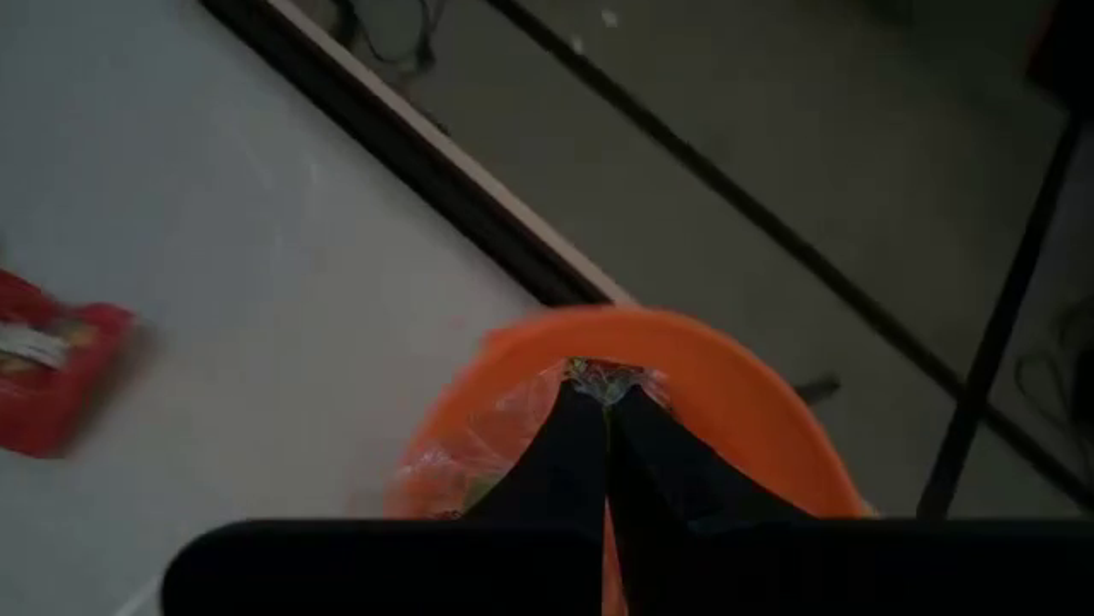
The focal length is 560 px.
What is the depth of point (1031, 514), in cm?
139.5
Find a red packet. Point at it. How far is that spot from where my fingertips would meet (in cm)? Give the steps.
Where the fingertips would meet: at (606, 406), depth ≈ 10.9 cm
Red packet: at (62, 339), depth ≈ 21.7 cm
Forward = object depth - fingertip depth = 21.7 - 10.9 = 10.8 cm
Right of the fingertips ≈ -20.3 cm
Down from the fingertips ≈ -0.7 cm
Distance = √(forward² + right² + down²) = √(10.8² + (-20.3)² + (-0.7)²) = 23.0 cm
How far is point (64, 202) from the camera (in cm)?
25.5
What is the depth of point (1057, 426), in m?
1.52
